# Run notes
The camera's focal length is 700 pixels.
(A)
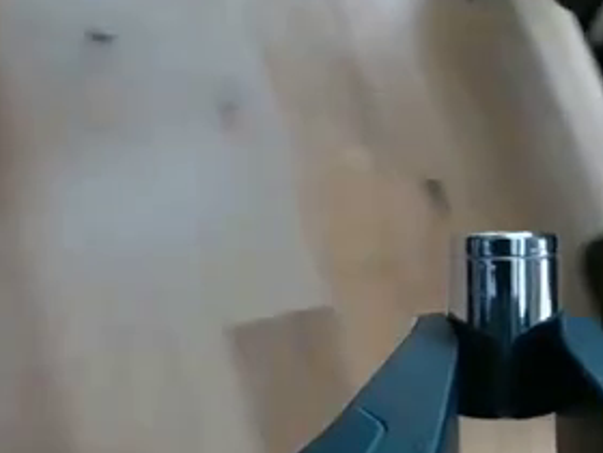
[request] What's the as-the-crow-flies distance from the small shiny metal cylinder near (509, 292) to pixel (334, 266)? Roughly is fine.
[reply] 20 centimetres
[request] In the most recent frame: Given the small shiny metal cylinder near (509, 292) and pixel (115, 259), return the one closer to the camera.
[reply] the small shiny metal cylinder near (509, 292)
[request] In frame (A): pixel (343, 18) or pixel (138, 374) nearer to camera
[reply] pixel (138, 374)
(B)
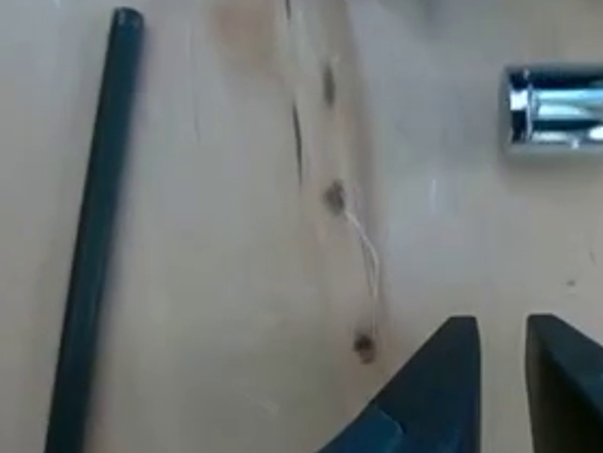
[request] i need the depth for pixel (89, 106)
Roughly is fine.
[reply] 14 centimetres
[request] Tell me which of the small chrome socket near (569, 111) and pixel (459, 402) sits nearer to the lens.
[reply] pixel (459, 402)
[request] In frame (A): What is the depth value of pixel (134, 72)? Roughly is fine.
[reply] 29 centimetres
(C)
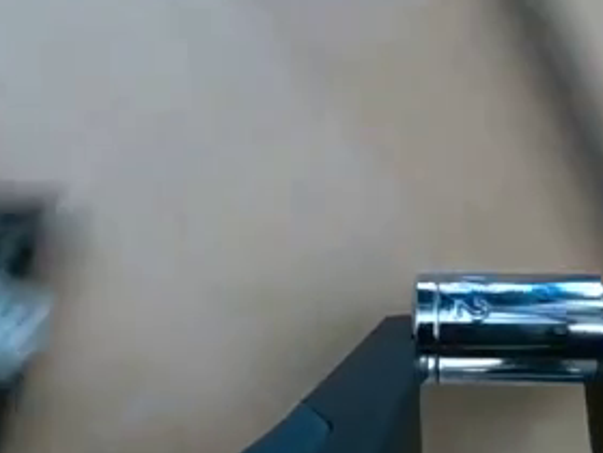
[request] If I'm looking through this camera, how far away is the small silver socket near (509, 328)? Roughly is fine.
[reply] 9 centimetres
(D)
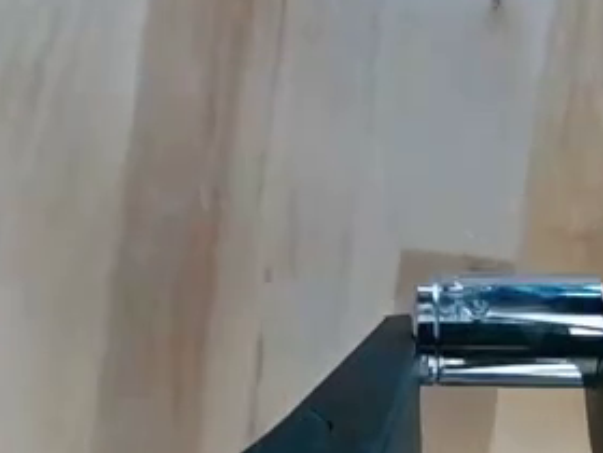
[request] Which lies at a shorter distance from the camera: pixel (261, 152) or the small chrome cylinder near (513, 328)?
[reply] the small chrome cylinder near (513, 328)
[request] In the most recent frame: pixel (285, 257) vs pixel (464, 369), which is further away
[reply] pixel (285, 257)
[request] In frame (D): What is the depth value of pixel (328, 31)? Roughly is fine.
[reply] 23 centimetres
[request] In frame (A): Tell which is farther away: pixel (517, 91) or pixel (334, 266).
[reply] pixel (517, 91)
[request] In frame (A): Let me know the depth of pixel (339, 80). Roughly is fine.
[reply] 33 centimetres
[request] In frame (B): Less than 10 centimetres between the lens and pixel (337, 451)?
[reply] yes
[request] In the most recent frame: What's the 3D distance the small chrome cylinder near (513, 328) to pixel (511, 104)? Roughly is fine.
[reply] 17 centimetres
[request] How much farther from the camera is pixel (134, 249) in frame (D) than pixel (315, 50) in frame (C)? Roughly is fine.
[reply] 10 centimetres
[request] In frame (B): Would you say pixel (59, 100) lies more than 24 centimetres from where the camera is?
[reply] no
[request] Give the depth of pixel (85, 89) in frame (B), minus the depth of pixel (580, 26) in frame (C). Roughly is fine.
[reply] 3 centimetres
